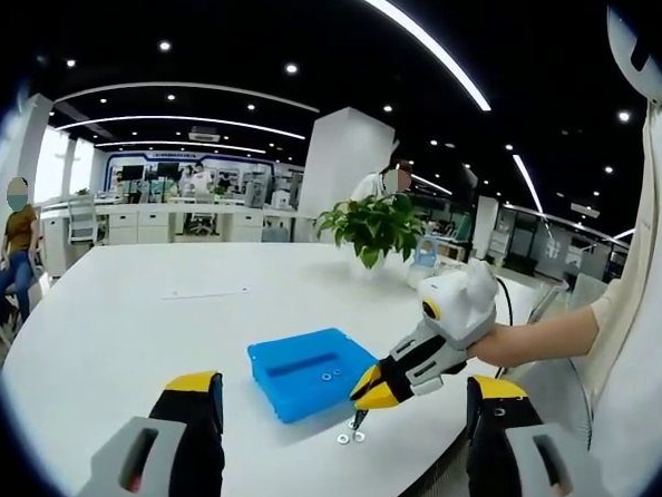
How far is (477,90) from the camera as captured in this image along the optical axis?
1.582m

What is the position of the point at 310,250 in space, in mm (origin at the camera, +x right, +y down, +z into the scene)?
(-105, 9, 1196)

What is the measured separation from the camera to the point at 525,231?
412.9 centimetres

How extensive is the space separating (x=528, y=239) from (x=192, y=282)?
239.11 inches

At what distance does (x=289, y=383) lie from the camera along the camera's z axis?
30.8cm

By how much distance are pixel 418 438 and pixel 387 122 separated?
402.1cm

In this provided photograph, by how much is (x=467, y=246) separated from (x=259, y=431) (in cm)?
224.9

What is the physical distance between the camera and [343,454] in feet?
0.648

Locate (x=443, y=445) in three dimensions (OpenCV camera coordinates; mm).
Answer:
(144, 260, 203)

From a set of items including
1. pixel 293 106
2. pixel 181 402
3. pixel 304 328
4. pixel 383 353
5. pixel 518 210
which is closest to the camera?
pixel 181 402

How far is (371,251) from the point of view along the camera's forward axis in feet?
2.586

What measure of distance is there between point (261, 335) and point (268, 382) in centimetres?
18.5

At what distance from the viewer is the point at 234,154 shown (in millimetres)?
5214

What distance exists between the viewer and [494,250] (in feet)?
14.889

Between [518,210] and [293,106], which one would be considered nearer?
[293,106]

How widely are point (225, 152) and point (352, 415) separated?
611.7 cm

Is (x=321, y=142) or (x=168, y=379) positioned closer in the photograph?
(x=168, y=379)

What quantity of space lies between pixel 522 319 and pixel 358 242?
0.704 metres

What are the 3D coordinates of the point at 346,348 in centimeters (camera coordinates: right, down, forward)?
(2.4, 17.0, 37.6)

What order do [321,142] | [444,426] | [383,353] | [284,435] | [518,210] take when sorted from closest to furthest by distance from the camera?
[284,435], [444,426], [383,353], [321,142], [518,210]

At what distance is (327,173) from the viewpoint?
3.156 meters

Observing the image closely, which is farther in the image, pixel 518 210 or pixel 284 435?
pixel 518 210

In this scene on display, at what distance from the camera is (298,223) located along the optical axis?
12.329ft
